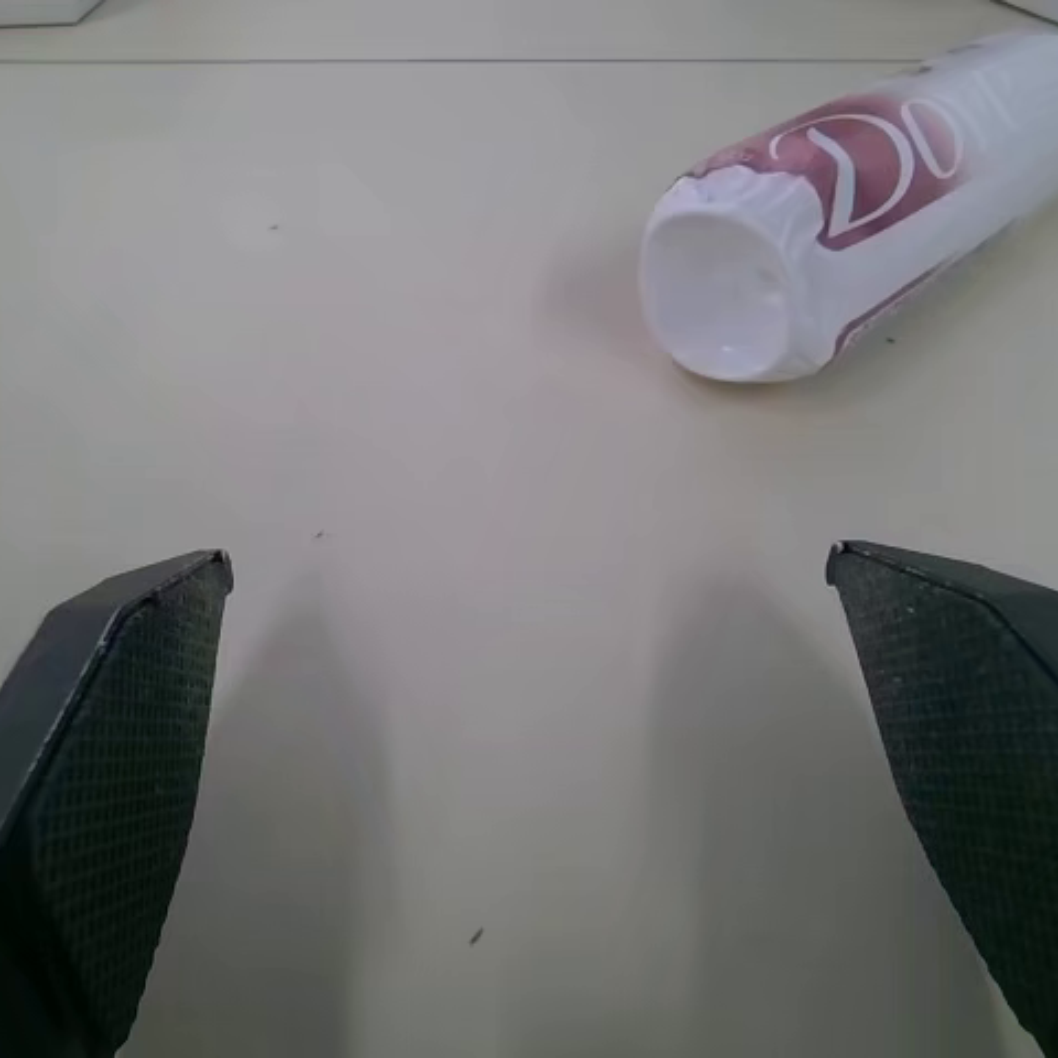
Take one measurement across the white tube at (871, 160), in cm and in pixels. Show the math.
Actual size ≈ 3.8 cm
Edge pixels: (830, 104), (949, 265)
Apparent size = sqrt((949 - 830)^2 + (265 - 104)^2) = 200 px
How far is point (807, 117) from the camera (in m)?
0.15
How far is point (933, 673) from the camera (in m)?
0.08
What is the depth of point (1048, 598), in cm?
7.1
